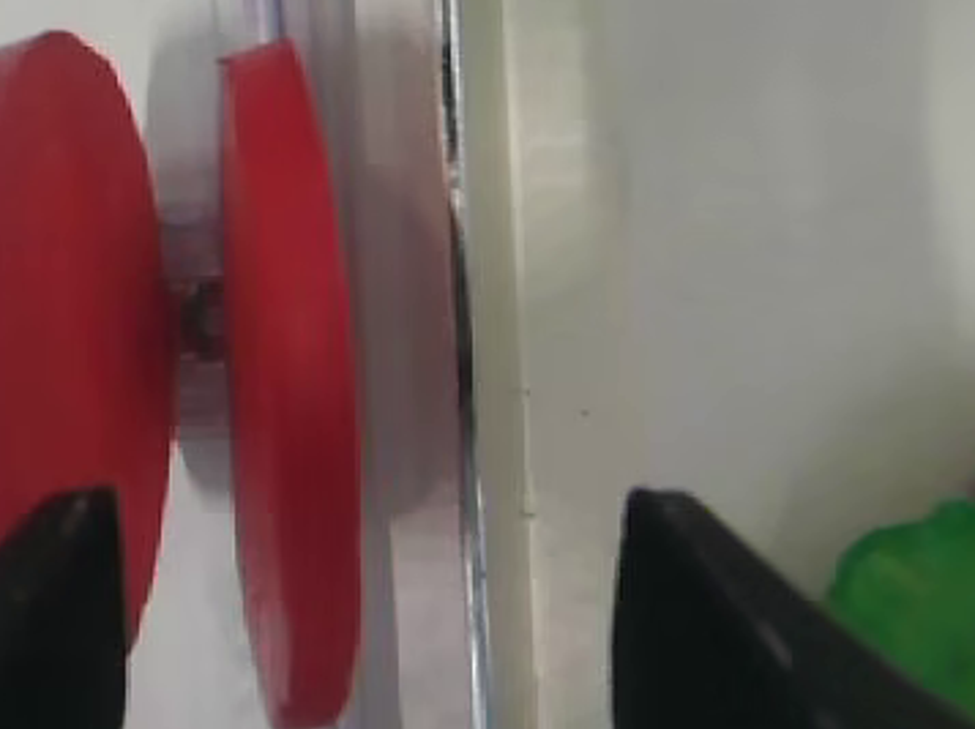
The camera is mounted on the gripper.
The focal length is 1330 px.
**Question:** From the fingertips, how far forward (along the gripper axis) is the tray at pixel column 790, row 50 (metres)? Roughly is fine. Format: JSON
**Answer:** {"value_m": 0.09}

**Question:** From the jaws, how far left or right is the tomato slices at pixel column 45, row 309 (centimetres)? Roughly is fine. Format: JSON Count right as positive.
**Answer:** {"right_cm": -4}

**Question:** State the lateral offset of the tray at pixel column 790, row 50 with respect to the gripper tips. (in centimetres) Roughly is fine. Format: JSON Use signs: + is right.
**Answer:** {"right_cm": 6}

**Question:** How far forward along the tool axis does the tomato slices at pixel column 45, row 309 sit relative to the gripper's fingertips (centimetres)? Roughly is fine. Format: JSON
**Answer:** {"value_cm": 3}

